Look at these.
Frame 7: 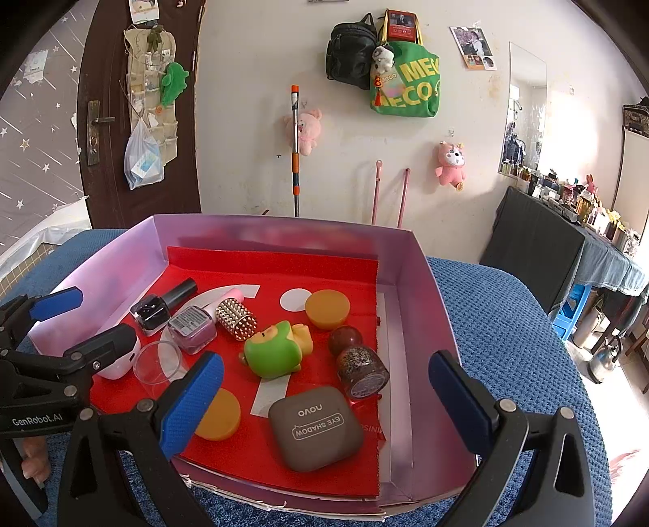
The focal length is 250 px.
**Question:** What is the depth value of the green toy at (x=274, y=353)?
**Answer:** approximately 14.9 centimeters

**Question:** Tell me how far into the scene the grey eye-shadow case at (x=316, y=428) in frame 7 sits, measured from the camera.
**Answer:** approximately 12.0 centimeters

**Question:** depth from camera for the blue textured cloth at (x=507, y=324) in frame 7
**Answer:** approximately 21.9 centimeters

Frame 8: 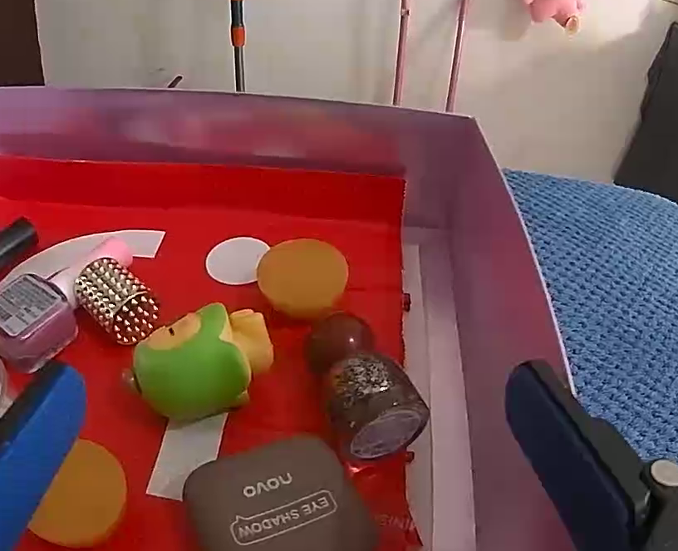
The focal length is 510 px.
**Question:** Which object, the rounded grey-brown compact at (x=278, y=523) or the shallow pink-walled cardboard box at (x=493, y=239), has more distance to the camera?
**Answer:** the shallow pink-walled cardboard box

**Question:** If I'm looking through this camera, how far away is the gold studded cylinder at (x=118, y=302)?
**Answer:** approximately 18.3 centimeters

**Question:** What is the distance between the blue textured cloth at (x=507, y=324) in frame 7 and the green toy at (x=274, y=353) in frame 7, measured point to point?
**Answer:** approximately 24.5 centimeters

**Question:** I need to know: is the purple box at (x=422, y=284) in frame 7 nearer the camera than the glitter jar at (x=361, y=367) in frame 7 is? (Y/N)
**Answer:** N

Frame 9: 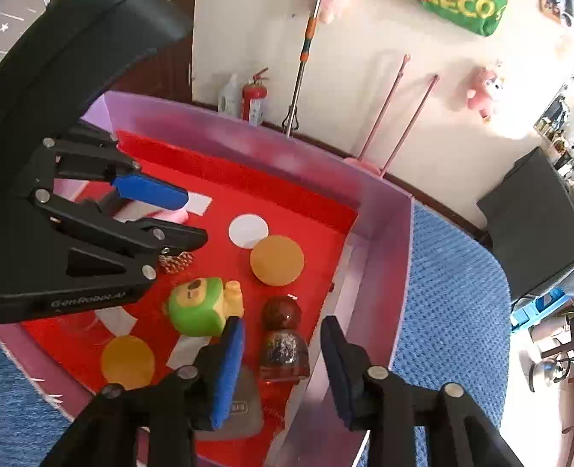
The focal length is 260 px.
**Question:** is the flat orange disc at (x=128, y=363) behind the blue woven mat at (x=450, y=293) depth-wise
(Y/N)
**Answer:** N

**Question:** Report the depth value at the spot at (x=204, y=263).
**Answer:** approximately 19.0 centimeters

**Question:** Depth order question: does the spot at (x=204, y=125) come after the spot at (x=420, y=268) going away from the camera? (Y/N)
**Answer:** N

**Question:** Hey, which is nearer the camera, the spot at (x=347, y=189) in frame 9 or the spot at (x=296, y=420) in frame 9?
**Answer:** the spot at (x=296, y=420) in frame 9

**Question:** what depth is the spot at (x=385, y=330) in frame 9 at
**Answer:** approximately 12.9 centimeters

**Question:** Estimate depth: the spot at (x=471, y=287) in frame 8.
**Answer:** approximately 20.3 centimeters

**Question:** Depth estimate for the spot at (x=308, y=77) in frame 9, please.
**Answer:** approximately 109.2 centimeters

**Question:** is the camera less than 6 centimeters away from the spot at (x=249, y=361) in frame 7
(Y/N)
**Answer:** N

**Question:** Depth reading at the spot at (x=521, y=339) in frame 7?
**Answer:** approximately 19.9 centimeters

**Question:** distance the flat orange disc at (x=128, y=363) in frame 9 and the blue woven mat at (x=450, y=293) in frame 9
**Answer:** approximately 28.2 centimeters

